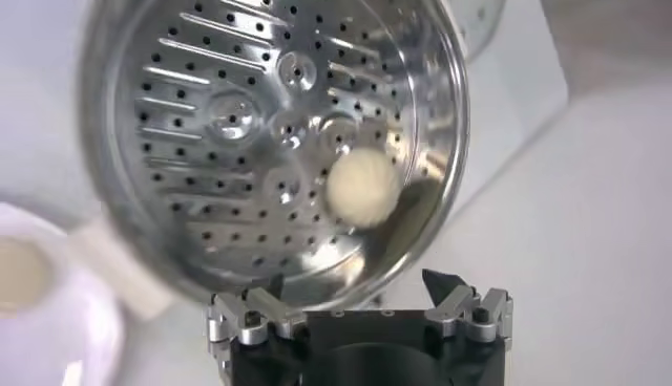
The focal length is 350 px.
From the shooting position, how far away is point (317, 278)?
33.4 cm

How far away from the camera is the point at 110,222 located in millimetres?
226

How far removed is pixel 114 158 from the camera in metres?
0.249

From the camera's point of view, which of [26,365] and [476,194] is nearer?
[26,365]

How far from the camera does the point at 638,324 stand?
495 millimetres

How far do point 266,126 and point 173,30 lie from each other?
10.0cm

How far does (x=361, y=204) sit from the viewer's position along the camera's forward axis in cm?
32.6

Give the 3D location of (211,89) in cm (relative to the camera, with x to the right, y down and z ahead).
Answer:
(-10.5, -8.8, 28.4)

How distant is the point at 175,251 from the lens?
11.14 inches

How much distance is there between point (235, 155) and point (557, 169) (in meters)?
0.535

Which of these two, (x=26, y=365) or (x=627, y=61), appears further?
(x=627, y=61)

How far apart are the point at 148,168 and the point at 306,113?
140 millimetres

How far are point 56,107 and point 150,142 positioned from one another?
0.600ft

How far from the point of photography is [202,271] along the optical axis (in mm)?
292

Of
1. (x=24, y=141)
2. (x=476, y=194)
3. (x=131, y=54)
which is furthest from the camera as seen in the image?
(x=476, y=194)

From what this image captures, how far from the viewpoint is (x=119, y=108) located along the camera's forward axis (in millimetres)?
253

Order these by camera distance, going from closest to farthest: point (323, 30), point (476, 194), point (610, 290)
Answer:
point (323, 30), point (610, 290), point (476, 194)

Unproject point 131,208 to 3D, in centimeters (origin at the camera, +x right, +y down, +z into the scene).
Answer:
(-15.5, 0.8, 25.8)

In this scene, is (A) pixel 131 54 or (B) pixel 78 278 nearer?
(A) pixel 131 54

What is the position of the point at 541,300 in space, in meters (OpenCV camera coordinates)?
(0.295, 0.151, 0.506)

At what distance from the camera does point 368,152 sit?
1.099 feet

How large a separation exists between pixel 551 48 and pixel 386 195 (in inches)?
22.12

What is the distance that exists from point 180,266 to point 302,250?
117 millimetres
